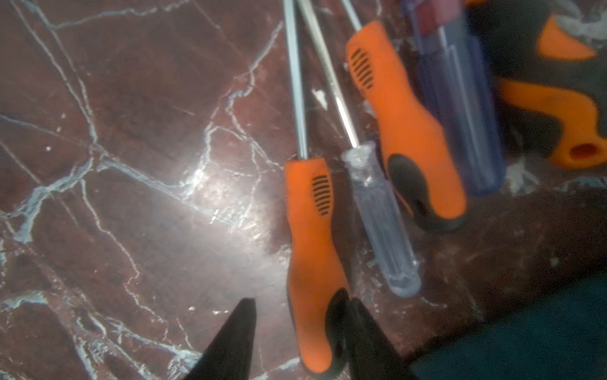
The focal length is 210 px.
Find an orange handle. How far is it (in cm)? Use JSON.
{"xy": [418, 162], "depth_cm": 8.1}
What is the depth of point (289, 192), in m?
0.09
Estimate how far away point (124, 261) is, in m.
0.13
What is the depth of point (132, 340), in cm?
14.1
